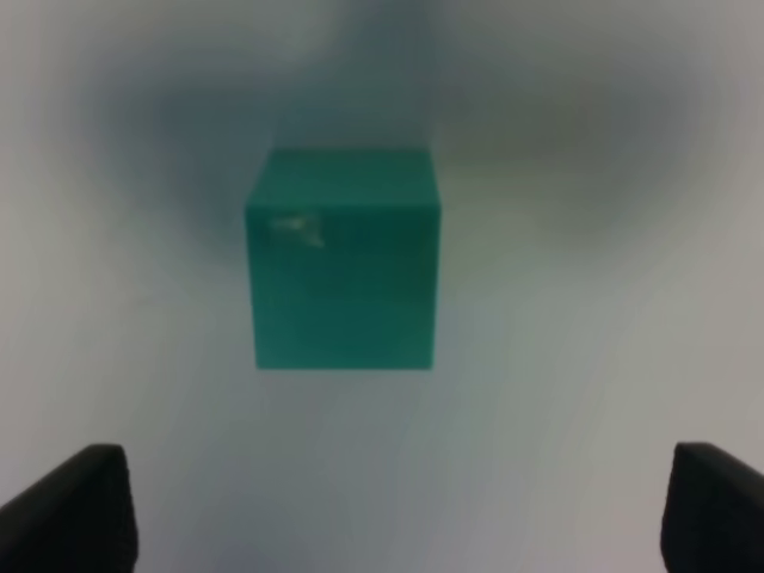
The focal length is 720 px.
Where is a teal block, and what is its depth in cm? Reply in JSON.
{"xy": [343, 223], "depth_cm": 13.4}
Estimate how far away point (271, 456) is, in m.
0.18
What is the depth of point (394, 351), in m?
0.14
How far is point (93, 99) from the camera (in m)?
0.14
